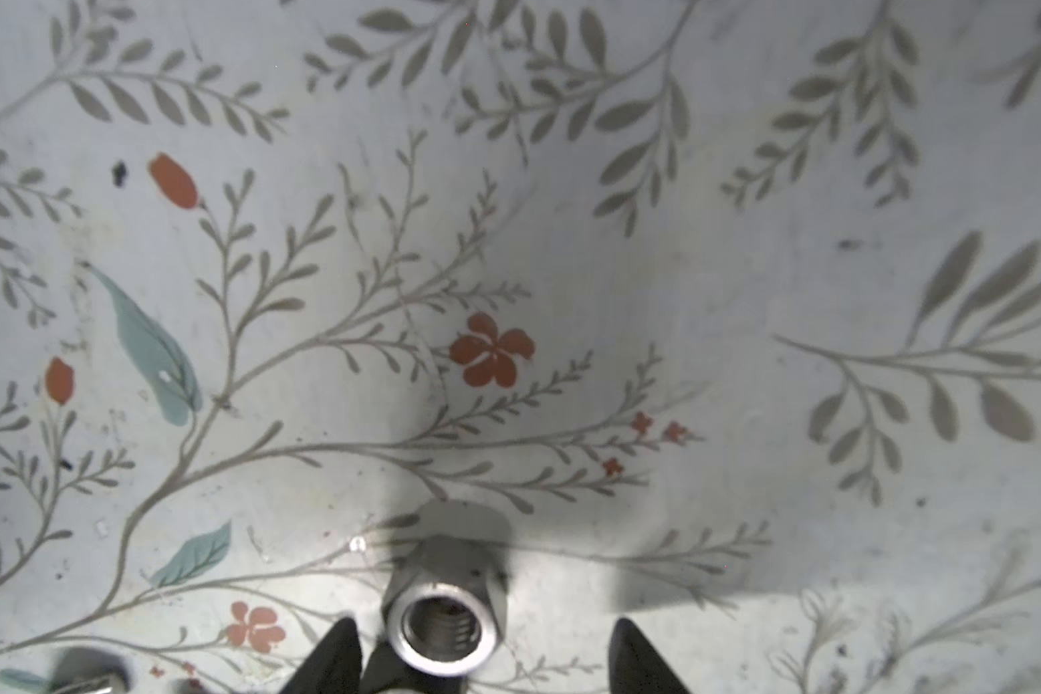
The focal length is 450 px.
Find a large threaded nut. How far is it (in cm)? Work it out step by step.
Position in the image: (444, 595)
Edge pixels: (385, 592), (505, 620)
Apparent size = sqrt((505 - 385)**2 + (620 - 592)**2) = 123 px
Physical size ~ 2.6 cm
Depth = focal length * physical size / apparent size = 450 * 2.6 / 123 = 9.5 cm
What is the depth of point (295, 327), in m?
0.09
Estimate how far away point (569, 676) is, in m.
0.11
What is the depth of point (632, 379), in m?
0.09
